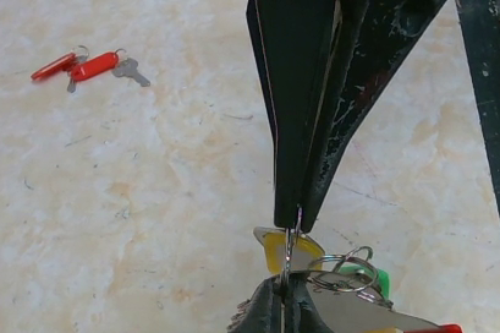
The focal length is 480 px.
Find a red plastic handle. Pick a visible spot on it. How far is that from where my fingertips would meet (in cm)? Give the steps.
Where the fingertips would meet: pixel (285, 295), depth ≈ 14.9 cm
Red plastic handle: pixel (103, 61), depth ≈ 46.2 cm
Forward = object depth - fingertip depth = 46.2 - 14.9 = 31.3 cm
Right of the fingertips ≈ -17.5 cm
Down from the fingertips ≈ -18.6 cm
Straight-line distance = √(forward² + right² + down²) = √(31.3² + (-17.5)² + (-18.6)²) = 40.4 cm
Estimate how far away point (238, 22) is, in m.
0.472
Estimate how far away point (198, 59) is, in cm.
44.9
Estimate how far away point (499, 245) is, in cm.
30.0
